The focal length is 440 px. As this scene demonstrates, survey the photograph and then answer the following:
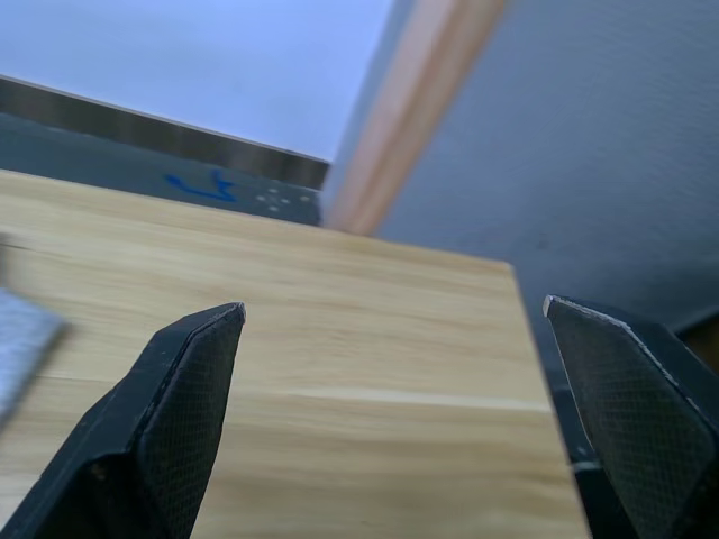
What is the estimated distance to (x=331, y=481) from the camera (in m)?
0.172

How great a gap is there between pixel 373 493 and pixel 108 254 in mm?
155

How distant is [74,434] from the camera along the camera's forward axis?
61mm

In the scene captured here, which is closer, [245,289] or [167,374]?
[167,374]

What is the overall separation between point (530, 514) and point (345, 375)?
102mm

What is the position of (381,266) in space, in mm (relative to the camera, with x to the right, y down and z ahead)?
(12, 0, 248)

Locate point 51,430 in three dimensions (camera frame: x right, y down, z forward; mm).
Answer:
(-110, 58, 154)

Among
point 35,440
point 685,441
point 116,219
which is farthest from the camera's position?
point 116,219

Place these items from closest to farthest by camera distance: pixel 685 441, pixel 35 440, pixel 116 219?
pixel 685 441 < pixel 35 440 < pixel 116 219

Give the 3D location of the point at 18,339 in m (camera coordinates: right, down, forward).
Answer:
(-0.128, 0.027, 0.162)

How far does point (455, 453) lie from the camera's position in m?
0.198

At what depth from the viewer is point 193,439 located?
0.073 meters

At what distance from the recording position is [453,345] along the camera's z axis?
0.769 feet

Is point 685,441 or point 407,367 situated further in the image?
point 407,367

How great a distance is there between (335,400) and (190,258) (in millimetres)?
96

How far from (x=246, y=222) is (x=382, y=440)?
5.05 inches

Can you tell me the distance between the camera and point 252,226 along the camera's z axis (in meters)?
0.233

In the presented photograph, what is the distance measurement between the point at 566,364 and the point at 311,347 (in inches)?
5.02

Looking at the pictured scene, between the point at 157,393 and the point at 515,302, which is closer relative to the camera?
the point at 157,393

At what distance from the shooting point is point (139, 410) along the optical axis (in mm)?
62

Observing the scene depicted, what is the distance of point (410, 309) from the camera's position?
0.782ft

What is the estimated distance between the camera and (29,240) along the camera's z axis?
0.618 feet
